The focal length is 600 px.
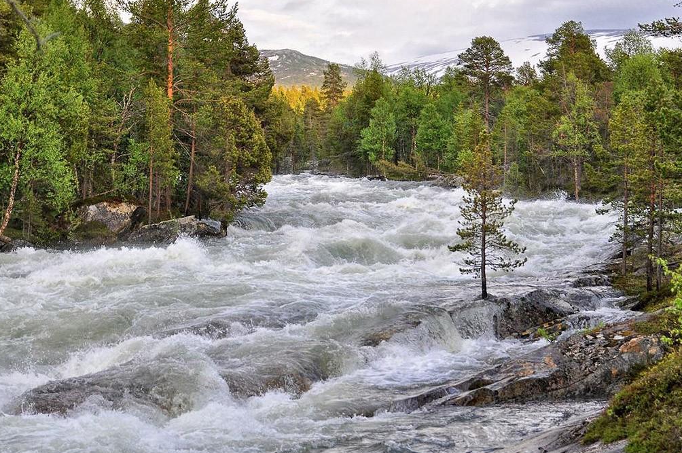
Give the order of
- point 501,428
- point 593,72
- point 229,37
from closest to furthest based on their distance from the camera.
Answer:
point 501,428
point 229,37
point 593,72

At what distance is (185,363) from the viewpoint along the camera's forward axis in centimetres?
1394

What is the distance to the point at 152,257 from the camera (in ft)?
87.6

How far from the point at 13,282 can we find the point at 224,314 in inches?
353

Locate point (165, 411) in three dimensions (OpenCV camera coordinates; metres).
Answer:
(-3.49, 3.68, 11.77)

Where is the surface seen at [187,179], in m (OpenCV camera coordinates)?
(-10.32, -3.15, 40.33)

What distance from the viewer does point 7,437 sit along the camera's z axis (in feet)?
33.7

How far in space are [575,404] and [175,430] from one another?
762cm

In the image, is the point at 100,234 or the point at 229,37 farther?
the point at 229,37

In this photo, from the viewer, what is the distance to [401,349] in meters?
16.3

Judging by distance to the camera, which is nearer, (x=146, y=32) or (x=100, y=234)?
(x=100, y=234)

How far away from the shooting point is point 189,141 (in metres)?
41.3

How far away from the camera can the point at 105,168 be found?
1492 inches

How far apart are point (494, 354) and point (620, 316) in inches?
186

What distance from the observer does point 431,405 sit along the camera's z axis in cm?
1215

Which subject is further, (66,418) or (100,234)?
(100,234)

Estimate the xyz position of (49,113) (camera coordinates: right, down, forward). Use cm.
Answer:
(-1428, -554, 2946)

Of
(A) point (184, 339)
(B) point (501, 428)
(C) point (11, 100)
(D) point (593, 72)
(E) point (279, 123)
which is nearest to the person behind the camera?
(B) point (501, 428)

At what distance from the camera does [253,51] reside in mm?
55122

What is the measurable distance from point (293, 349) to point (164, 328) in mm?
4175

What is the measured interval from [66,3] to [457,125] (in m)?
43.3

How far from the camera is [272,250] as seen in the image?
97.4 ft

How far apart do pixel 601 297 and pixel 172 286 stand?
15517 millimetres
